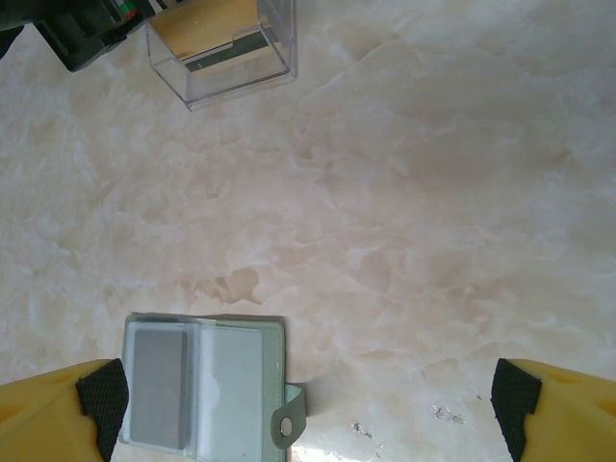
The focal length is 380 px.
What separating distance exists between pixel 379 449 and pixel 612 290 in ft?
0.504

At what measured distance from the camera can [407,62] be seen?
0.809 ft

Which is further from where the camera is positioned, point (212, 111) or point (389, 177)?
point (212, 111)

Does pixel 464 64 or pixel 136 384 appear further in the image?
pixel 136 384

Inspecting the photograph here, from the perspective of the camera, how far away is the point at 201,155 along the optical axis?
317 mm

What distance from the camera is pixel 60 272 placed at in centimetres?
38.6

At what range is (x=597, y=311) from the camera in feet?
0.613

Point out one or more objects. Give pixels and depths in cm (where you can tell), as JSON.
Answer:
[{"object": "darker grey rectangle", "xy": [159, 386], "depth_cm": 29.4}, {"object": "clear box", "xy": [226, 49]}]

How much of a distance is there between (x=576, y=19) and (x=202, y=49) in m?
0.249

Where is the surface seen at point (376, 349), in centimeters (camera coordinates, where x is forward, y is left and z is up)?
(23.4, -4.2, -7.1)

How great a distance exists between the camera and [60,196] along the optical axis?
0.402 metres

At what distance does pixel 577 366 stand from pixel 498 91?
6.09 inches

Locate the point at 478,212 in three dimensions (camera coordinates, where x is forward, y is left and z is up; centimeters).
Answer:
(21.7, -9.8, 1.3)

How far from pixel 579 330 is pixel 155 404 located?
28.9 cm

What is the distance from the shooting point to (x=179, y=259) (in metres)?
0.315

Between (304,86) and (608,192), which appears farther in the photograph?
(304,86)

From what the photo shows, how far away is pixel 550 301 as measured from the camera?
19.6 centimetres

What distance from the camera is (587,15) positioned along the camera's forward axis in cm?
20.4
